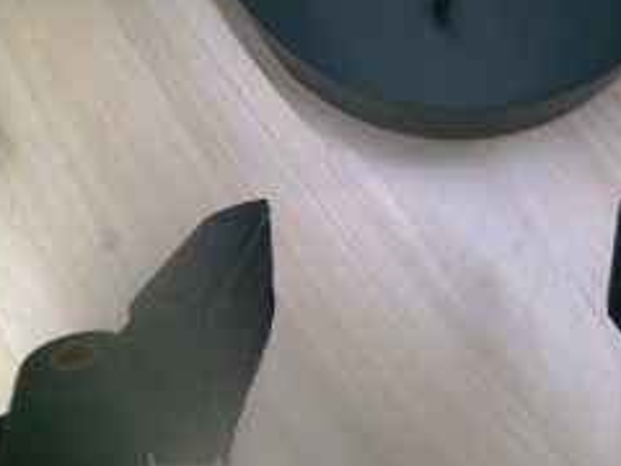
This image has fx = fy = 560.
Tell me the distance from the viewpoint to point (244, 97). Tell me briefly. The z-distance from the camera to point (244, 97) is 7.3 in.
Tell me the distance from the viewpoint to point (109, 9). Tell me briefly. The z-distance from the camera to point (109, 9) is 7.9 in.
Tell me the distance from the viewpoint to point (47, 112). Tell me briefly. The z-distance from the camera to point (47, 112) is 7.8 in.
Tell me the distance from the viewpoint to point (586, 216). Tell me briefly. The z-distance from the camera to point (586, 216) is 6.4 in.
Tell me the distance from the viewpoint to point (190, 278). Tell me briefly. The z-distance from the camera to point (190, 278) is 3.1 in.
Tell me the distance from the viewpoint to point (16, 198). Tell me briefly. The z-distance from the camera to point (16, 198) is 7.7 in.
